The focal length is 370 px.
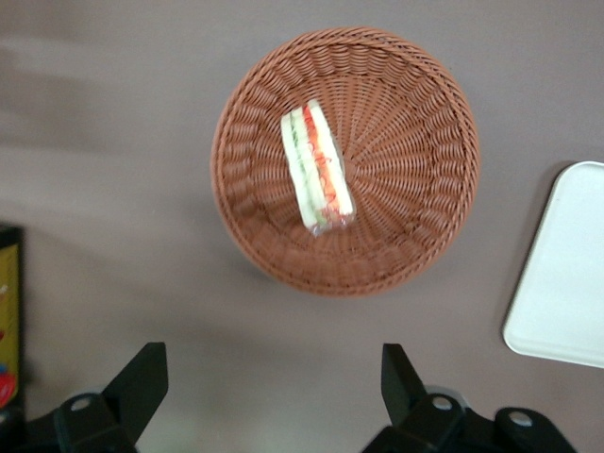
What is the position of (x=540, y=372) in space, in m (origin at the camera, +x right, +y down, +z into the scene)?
(0.336, 0.201, 0.518)

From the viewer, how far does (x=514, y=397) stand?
53.0cm

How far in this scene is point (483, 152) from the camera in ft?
1.459

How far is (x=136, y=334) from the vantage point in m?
0.521

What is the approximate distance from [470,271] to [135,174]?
453 mm

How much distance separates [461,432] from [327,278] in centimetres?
35.0

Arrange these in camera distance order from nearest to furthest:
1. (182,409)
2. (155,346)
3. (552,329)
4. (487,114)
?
(155,346) → (487,114) → (552,329) → (182,409)

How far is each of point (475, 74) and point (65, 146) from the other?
1.656ft

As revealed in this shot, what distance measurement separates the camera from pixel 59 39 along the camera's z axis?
426 mm

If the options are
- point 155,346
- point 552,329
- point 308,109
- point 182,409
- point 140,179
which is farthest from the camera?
point 182,409

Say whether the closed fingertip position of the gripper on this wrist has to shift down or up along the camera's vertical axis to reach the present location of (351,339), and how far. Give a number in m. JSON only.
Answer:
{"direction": "down", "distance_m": 0.099}

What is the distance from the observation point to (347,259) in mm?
465

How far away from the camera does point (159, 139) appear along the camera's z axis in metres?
0.451

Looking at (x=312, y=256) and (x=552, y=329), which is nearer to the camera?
(x=312, y=256)

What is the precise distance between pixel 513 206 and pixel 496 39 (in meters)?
0.198

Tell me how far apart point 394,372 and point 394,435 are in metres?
0.041

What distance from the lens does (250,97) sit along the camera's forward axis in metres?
0.393

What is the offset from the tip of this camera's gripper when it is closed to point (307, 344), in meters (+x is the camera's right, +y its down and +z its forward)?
(0.016, 0.108, 0.354)

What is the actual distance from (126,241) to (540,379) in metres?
0.609

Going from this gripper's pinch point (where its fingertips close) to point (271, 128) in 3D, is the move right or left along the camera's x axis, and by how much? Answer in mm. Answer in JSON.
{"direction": "left", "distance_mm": 27}

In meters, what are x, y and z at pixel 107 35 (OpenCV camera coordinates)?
(-0.230, -0.228, 0.423)

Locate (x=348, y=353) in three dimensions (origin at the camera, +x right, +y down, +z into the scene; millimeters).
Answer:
(63, 173, 519)

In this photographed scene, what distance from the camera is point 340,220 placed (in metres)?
0.342

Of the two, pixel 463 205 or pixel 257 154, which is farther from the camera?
pixel 257 154

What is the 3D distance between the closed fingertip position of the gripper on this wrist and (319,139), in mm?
259

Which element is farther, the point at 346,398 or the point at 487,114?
the point at 346,398

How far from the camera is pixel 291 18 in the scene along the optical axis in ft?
1.356
